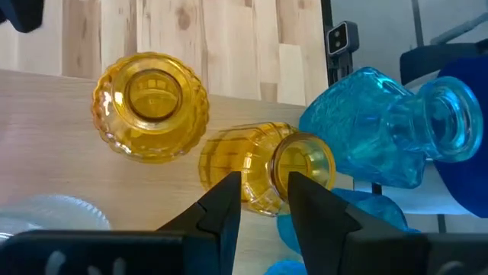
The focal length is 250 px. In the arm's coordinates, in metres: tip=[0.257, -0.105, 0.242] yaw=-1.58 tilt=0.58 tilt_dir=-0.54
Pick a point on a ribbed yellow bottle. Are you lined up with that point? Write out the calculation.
Ribbed yellow bottle: pixel (262, 169)
Spot straight below the gripper: (265, 182)
Gap right in the picture ≈ -0.001 m
Gap up in the picture ≈ 0.006 m
Picture right, in the arm's axes = (cos(yaw), sin(yaw)) = (cos(-1.58), sin(-1.58)) = (-0.009, -1.000)
Picture up, in the arm's axes = (-sin(yaw), cos(yaw)) = (1.000, -0.009)
Move = gap right × picture right + gap up × picture up = -0.001 × (-0.009, -1.000) + 0.006 × (1.000, -0.009) = (0.006, 0.001) m
New position = tip + move = (0.257, -0.105) + (0.006, 0.001) = (0.263, -0.104) m
Distance to move = √(0.006² + 0.001²) = 0.006 m
Lined up (within 0.02 m)? 0.006 < 0.02, so yes
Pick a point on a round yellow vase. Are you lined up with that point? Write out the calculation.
Round yellow vase: pixel (149, 106)
Spot straight below the gripper: (265, 182)
Gap right in the picture ≈ -0.052 m
Gap up in the picture ≈ 0.034 m
Picture right, in the arm's axes = (cos(yaw), sin(yaw)) = (cos(-1.58), sin(-1.58)) = (-0.009, -1.000)
Picture up, in the arm's axes = (-sin(yaw), cos(yaw)) = (1.000, -0.009)
Move = gap right × picture right + gap up × picture up = -0.052 × (-0.009, -1.000) + 0.034 × (1.000, -0.009) = (0.034, 0.052) m
New position = tip + move = (0.257, -0.105) + (0.034, 0.052) = (0.291, -0.053) m
Distance to move = √(0.034² + 0.052²) = 0.062 m
Lined up (within 0.02 m)? 0.062 ≥ 0.02, so no
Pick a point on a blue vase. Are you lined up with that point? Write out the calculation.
Blue vase: pixel (385, 125)
Spot straight below the gripper: (265, 182)
Gap right in the picture ≈ 0.083 m
Gap up in the picture ≈ 0.034 m
Picture right, in the arm's axes = (cos(yaw), sin(yaw)) = (cos(-1.58), sin(-1.58)) = (-0.009, -1.000)
Picture up, in the arm's axes = (-sin(yaw), cos(yaw)) = (1.000, -0.009)
Move = gap right × picture right + gap up × picture up = 0.083 × (-0.009, -1.000) + 0.034 × (1.000, -0.009) = (0.033, -0.083) m
New position = tip + move = (0.257, -0.105) + (0.033, -0.083) = (0.290, -0.188) m
Distance to move = √(0.033² + (-0.083)²) = 0.089 m
Lined up (within 0.02 m)? 0.089 ≥ 0.02, so no
